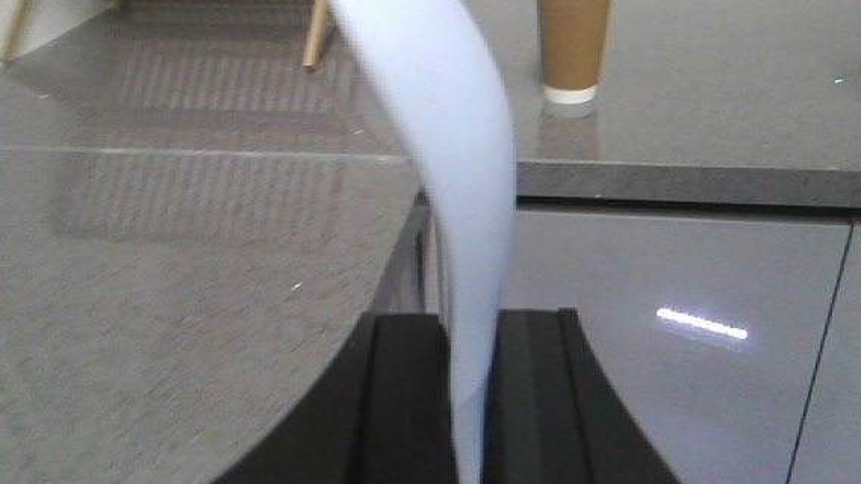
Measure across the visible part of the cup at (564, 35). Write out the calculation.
Physical size ~ 6.7 cm
Endpoints: (540, 35), (606, 35)
Apparent size = 606 - 540 = 66 px
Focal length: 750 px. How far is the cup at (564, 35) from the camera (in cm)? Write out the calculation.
Depth = focal length * physical size / apparent size = 750 * 6.7 / 66 = 76.1 cm
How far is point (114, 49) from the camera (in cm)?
102.5
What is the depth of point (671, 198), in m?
0.70
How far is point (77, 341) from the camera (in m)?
0.51
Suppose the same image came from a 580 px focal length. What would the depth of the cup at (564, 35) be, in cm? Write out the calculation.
Depth = focal length * physical size / apparent size = 580 * 6.7 / 66 = 58.9 cm
